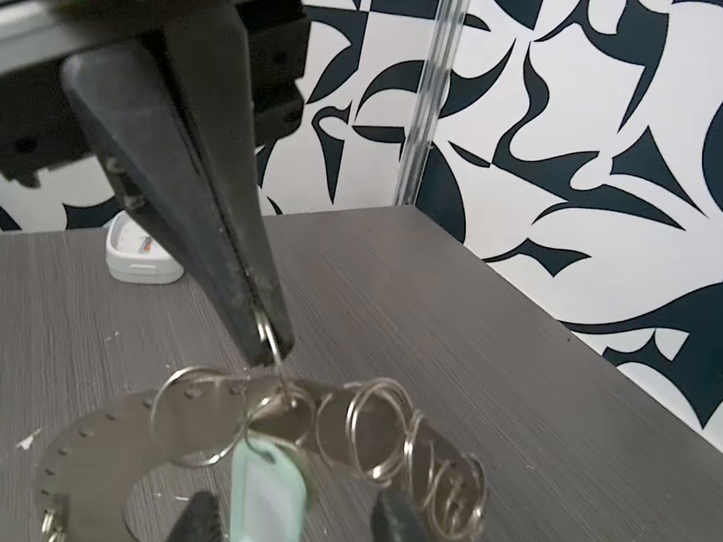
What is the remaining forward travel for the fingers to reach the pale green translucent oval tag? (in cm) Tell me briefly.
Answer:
About 1.1 cm, forward only.
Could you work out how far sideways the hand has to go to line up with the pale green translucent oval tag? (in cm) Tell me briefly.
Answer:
Approximately 0.5 cm to the left.
